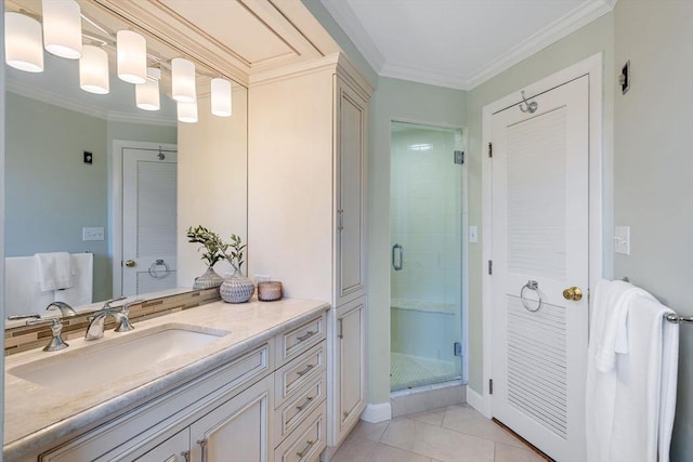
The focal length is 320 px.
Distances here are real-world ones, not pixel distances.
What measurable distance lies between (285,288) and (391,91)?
5.10 feet

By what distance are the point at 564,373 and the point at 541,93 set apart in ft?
5.31

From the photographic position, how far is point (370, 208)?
223 centimetres

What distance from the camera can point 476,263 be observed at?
236cm

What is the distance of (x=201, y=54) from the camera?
167 centimetres

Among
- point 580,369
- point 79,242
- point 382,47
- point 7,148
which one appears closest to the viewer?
point 7,148

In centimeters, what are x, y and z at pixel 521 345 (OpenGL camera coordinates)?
(111, -73, -204)

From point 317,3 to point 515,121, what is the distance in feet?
4.56

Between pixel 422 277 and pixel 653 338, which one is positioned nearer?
pixel 653 338

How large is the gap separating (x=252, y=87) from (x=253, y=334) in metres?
1.47

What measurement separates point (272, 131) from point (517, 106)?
5.08 ft

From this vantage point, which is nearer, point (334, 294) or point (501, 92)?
point (334, 294)

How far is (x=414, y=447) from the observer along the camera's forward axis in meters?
1.94

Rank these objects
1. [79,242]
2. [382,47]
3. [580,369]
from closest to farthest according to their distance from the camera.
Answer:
[79,242] → [580,369] → [382,47]

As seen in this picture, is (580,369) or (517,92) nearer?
(580,369)

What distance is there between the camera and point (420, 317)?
2979 mm

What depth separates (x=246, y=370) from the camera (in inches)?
45.9

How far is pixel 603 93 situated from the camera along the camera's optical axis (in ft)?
5.27

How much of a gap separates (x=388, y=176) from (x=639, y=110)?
1324mm

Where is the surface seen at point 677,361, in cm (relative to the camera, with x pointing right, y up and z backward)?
(105, -42, -102)

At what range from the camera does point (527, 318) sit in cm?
199

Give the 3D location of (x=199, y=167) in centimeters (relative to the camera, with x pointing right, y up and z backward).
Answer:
(-81, 35, -178)

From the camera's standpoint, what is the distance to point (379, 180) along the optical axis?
7.37ft
